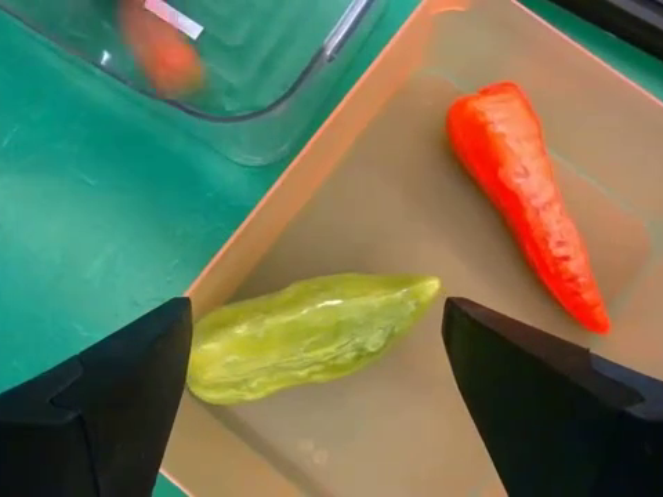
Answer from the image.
the spot at 31,384 z-depth (centimetres) = 6.0
the spot at 631,182 to the spot at 236,264 depth separation (centimetres) = 3.3
larger camera distance the pale green cucumber at 310,333 or the spot at 439,106 = spot at 439,106
the red chilli at 525,203 distance to camera (centimetres) = 23.7
depth of the spot at 500,250 (centimetres) = 26.1
Euclidean distance the pale green cucumber at 310,333 to the red chilli at 525,203 (centimetres) = 12.7
the spot at 174,89 z distance from camera (centimetres) = 26.6
